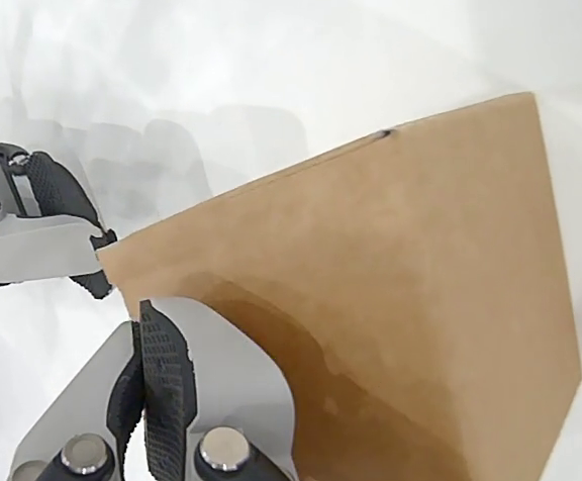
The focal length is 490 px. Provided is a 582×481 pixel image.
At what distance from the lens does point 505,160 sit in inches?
4.61

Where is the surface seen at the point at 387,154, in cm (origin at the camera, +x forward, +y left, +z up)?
(8.3, -1.4, 1.3)

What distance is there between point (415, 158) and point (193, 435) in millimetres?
59

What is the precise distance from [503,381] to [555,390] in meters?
0.03

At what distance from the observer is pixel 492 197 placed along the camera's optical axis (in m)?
0.11

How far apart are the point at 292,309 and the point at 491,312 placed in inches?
1.50

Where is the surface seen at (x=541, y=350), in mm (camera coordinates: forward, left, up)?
(120, -56, -25)

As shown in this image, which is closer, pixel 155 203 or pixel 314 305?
pixel 314 305

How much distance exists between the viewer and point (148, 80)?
21.9 cm

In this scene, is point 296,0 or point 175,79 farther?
point 175,79

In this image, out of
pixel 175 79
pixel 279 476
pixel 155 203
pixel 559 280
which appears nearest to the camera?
pixel 279 476

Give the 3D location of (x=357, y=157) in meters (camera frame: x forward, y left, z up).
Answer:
(0.085, -0.010, 0.013)

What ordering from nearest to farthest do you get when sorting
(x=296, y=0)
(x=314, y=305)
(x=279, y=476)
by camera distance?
(x=279, y=476) → (x=314, y=305) → (x=296, y=0)

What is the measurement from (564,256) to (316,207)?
86 millimetres

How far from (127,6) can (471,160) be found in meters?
0.17

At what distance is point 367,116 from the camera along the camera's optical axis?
0.549ft

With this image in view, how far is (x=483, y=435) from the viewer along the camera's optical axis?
0.09 m

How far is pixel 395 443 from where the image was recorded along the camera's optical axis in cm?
9.4

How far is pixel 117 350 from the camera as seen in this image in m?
0.11

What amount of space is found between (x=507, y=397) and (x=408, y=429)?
2.2cm

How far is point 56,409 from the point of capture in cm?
8.6

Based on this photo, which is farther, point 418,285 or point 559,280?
point 559,280

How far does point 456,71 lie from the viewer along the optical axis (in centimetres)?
15.0
